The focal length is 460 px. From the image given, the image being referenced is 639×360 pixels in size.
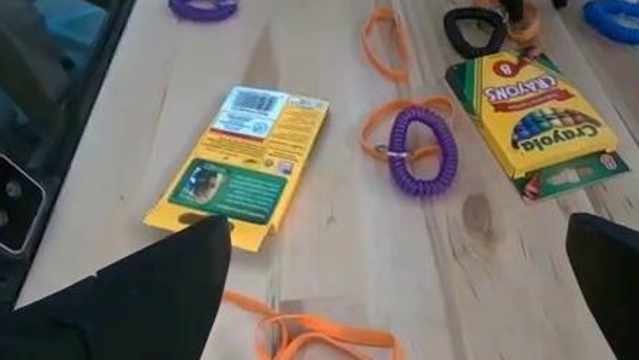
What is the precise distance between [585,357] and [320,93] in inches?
8.81

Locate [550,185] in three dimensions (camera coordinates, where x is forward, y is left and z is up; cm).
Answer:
(25.6, -13.4, -0.4)

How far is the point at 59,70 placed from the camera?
1.173 meters

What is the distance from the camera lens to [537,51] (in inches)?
12.22

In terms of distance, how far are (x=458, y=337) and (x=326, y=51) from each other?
228 millimetres

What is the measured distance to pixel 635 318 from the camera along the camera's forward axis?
8.1 centimetres

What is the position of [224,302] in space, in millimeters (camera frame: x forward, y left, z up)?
(245, 48, -62)

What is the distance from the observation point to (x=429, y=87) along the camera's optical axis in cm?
31.7

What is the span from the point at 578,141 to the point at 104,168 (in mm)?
297

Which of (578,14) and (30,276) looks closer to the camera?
(30,276)

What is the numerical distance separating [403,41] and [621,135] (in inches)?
6.56

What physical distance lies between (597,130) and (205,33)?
30.3 centimetres

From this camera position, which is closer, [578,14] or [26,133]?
[26,133]

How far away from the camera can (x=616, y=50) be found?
315mm

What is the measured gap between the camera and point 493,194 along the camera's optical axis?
0.851 ft

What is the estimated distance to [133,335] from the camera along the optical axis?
73 millimetres

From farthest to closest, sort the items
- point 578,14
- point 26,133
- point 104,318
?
point 578,14 > point 26,133 > point 104,318

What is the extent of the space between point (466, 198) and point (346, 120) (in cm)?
9.6

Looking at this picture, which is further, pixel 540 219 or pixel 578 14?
pixel 578 14

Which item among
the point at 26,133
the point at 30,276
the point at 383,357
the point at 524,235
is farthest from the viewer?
the point at 26,133

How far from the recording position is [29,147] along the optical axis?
0.963 feet

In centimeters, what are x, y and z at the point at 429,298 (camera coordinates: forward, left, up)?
(23.1, -5.5, -5.9)

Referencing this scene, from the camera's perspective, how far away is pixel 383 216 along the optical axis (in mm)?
261
